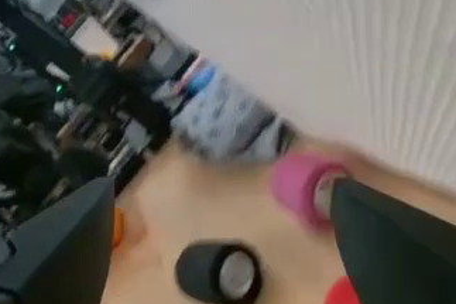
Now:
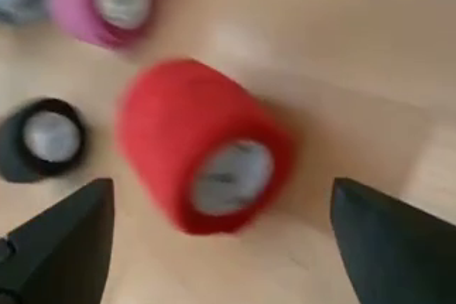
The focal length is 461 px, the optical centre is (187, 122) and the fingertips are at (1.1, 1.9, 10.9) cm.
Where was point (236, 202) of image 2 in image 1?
out of view
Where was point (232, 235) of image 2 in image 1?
out of view
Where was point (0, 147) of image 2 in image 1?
[194, 269]
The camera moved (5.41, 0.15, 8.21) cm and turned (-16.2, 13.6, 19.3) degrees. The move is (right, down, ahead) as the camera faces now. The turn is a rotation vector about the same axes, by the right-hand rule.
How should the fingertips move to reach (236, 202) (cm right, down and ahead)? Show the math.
Match in image 1: out of view, so can't triangulate
Estimated depth ≈ 15.8 cm
Right of the camera = (x - centre x) × depth / focal length = (236 - 187) × 15.8 / 461 = 1.7 cm
Down from the camera = (y - centre y) × depth / focal length = (202 - 122) × 15.8 / 461 = 2.7 cm
Offset = (right, down, depth) - fingertips = (1.7, 2.7, 15.8) - (1.1, 1.9, 10.9) = (0.6, 0.8, 4.9) cm
Between the fingers? no
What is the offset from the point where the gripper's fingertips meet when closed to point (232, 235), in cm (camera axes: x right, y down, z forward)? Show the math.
Match in image 1: out of view, so can't triangulate
Estimated depth ≈ 17.8 cm
Right of the camera = (x - centre x) × depth / focal length = (232 - 187) × 17.8 / 461 = 1.7 cm
Down from the camera = (y - centre y) × depth / focal length = (235 - 122) × 17.8 / 461 = 4.4 cm
Offset = (right, down, depth) - fingertips = (1.7, 4.4, 17.8) - (1.1, 1.9, 10.9) = (0.6, 2.5, 6.9) cm
Between the fingers? no
